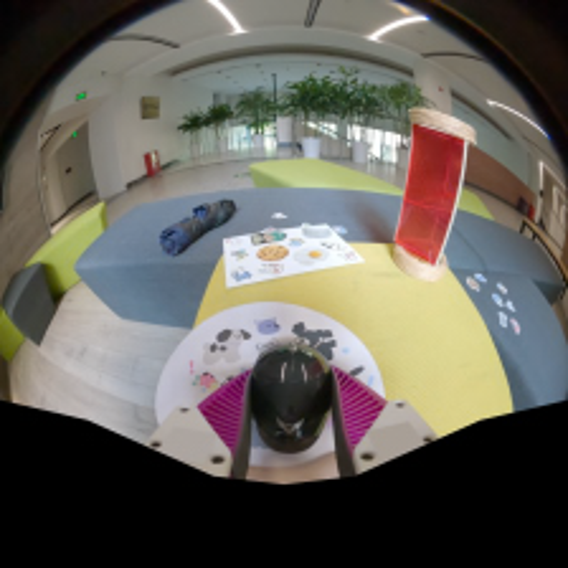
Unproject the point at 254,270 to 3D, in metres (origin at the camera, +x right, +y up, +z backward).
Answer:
(-0.044, 0.020, -0.326)

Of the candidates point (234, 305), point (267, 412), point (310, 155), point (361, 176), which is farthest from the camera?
point (310, 155)

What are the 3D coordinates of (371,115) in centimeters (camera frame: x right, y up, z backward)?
(158.9, 306.5, -291.0)

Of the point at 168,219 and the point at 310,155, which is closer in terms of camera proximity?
the point at 168,219

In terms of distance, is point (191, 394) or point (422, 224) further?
point (422, 224)

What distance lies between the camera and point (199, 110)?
4304 millimetres

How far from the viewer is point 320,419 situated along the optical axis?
0.122 m

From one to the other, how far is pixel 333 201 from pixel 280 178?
36.8cm

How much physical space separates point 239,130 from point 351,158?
10.095 ft

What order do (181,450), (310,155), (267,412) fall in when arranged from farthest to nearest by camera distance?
(310,155)
(267,412)
(181,450)

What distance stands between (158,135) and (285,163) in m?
4.998

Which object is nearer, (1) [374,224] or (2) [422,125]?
(2) [422,125]

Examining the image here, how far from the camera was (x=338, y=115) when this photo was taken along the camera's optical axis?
9.487 feet

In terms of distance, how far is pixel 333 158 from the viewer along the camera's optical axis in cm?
383.8

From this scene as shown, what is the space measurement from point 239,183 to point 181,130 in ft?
14.536

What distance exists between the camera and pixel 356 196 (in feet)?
2.320

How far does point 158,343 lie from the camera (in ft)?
2.346

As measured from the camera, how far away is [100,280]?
549 millimetres

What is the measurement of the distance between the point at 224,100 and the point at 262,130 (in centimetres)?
160.3

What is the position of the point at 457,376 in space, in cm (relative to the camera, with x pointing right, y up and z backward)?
(19.6, -10.5, -17.3)

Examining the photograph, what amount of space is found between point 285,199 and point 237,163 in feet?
12.244

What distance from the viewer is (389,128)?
3.361 meters

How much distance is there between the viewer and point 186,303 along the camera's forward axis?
23.54 inches
